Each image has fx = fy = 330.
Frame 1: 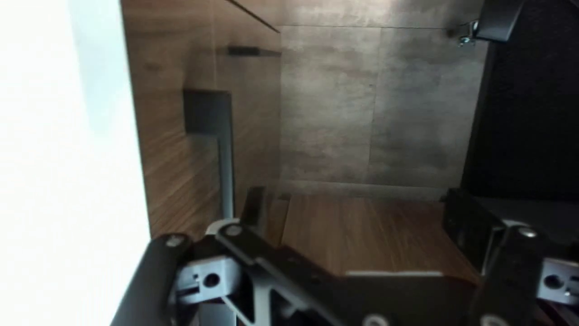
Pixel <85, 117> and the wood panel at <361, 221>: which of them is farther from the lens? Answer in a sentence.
Comparing pixel <85, 117> with the wood panel at <361, 221>, the object at greater depth is the wood panel at <361, 221>.
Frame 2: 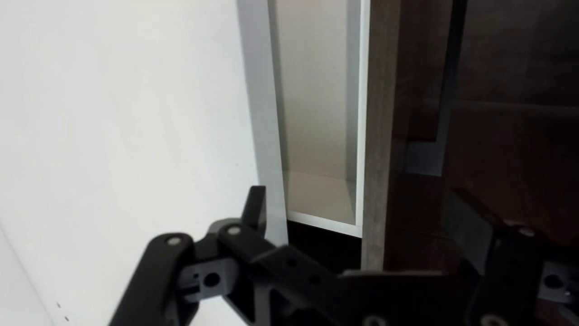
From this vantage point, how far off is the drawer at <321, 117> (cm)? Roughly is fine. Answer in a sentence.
The depth at the drawer at <321, 117> is 39 centimeters.
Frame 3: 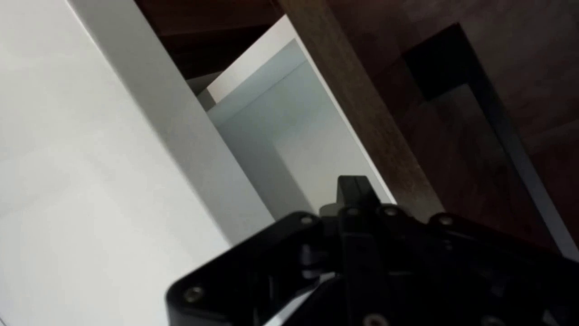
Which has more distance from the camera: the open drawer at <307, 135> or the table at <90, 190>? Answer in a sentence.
In terms of distance to the camera, between the table at <90, 190> and the open drawer at <307, 135> the larger belongs to the open drawer.
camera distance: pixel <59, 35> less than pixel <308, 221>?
no
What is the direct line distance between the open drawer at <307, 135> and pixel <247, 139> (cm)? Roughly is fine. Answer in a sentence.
Pixel <247, 139> lies at a distance from the open drawer at <307, 135> of about 6 centimeters.
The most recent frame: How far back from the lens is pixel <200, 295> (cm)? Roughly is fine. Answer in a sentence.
Relative to the camera, pixel <200, 295> sits at a depth of 8 centimeters.
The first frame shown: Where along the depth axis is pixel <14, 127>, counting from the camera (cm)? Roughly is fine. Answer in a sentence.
The distance between the camera and pixel <14, 127> comes out to 13 centimeters.
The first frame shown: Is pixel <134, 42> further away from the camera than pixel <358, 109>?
no
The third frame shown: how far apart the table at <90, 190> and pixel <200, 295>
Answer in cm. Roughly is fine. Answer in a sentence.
Measured in 3D, the distance from the table at <90, 190> to pixel <200, 295> is 16 centimeters.
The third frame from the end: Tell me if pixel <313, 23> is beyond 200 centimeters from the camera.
no
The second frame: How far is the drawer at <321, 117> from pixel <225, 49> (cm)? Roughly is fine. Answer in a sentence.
The segment joining the drawer at <321, 117> and pixel <225, 49> has a length of 19 centimeters.
